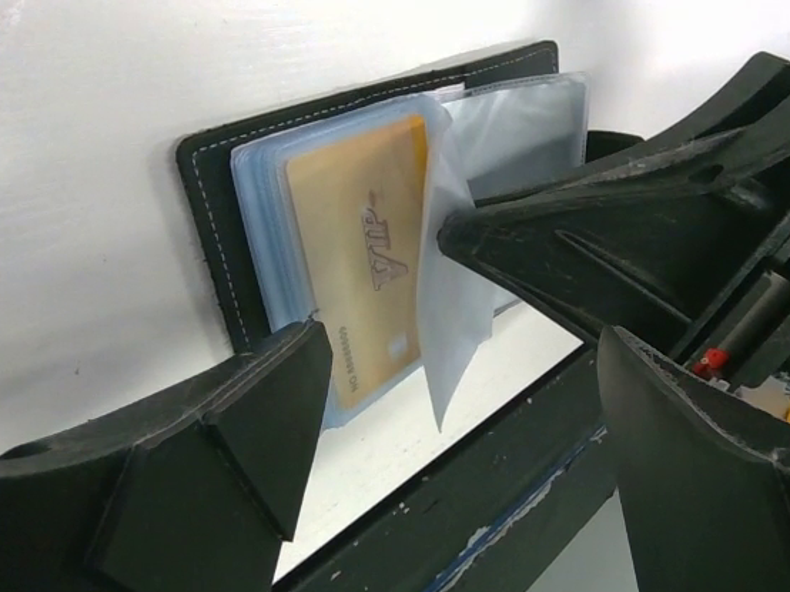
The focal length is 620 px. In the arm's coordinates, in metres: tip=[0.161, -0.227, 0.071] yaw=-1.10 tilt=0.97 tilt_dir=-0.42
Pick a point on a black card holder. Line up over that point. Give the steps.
Black card holder: pixel (532, 60)
Going straight down, the gripper lands at: (324, 278)
Gap right in the picture ~ 0.107 m
Gap up in the picture ~ 0.060 m
Picture right, in the arm's axes = (cos(yaw), sin(yaw)) = (cos(-1.10), sin(-1.10)) = (0.454, -0.891)
Picture up, in the arm's axes = (-sin(yaw), cos(yaw)) = (0.891, 0.454)
Move = gap right * picture right + gap up * picture up = 0.107 * (0.454, -0.891) + 0.060 * (0.891, 0.454) = (0.102, -0.068) m
Target = tip + move = (0.161, -0.227) + (0.102, -0.068) = (0.263, -0.295) m
Length of the move = sqrt(0.102**2 + (-0.068)**2) = 0.123 m
Already lined up (within 0.02 m)? 0.123 >= 0.02, so no
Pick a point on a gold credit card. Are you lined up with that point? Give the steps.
Gold credit card: pixel (357, 181)
Going straight down, the gripper lands at: (324, 278)
Gap right in the picture ~ 0.013 m
Gap up in the picture ~ 0.028 m
Picture right, in the arm's axes = (cos(yaw), sin(yaw)) = (cos(-1.10), sin(-1.10)) = (0.454, -0.891)
Picture up, in the arm's axes = (-sin(yaw), cos(yaw)) = (0.891, 0.454)
Move = gap right * picture right + gap up * picture up = 0.013 * (0.454, -0.891) + 0.028 * (0.891, 0.454) = (0.031, 0.001) m
Target = tip + move = (0.161, -0.227) + (0.031, 0.001) = (0.192, -0.226) m
Length of the move = sqrt(0.031**2 + 0.001**2) = 0.031 m
Lined up (within 0.02 m)? 0.031 >= 0.02, so no
